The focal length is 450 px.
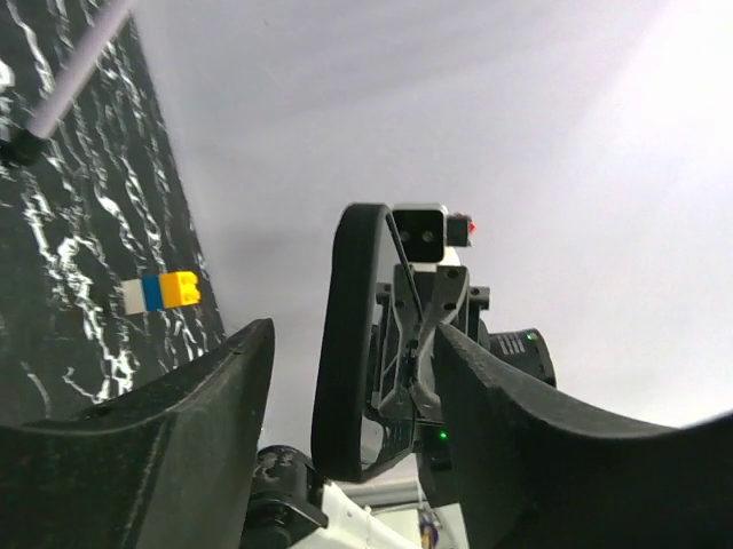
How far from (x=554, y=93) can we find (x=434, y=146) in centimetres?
16.0

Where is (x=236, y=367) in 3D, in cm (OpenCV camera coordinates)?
(-2.9, 2.1, 10.6)

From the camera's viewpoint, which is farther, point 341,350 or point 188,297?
point 188,297

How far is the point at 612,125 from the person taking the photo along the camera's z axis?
56.1cm

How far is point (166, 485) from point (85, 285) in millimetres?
365

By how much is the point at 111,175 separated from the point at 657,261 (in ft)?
2.28

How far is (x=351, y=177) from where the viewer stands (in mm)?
605

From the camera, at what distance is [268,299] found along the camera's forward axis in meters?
0.67

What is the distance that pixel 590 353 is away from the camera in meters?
0.69

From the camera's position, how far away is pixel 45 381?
0.32 meters

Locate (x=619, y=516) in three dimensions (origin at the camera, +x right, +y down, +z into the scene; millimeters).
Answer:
(28, 26, 48)

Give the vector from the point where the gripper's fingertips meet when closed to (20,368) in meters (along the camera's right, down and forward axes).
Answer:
(-0.224, 0.043, 0.147)

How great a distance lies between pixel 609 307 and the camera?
0.66 m

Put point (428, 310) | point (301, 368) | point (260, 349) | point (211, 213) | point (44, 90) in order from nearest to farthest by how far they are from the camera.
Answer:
point (260, 349) → point (428, 310) → point (44, 90) → point (211, 213) → point (301, 368)

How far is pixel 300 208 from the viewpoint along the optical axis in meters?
0.62

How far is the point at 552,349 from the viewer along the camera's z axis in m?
0.69

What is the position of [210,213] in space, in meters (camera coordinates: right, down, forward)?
(-0.207, -0.091, 0.626)

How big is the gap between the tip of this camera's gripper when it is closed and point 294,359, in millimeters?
581

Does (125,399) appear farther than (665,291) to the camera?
No

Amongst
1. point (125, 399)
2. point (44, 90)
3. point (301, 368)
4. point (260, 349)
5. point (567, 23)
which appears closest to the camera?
point (125, 399)

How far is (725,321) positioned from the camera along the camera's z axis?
0.66 meters

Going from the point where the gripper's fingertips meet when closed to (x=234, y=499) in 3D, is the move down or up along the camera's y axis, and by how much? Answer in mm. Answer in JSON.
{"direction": "down", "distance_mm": 34}

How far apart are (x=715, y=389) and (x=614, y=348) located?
19.0 centimetres

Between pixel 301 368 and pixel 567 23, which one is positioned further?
pixel 301 368

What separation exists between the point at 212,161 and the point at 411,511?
24.72 inches

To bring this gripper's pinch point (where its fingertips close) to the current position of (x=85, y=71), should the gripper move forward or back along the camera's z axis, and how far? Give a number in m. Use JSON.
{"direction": "forward", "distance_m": 0.152}

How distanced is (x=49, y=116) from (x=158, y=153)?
241 mm
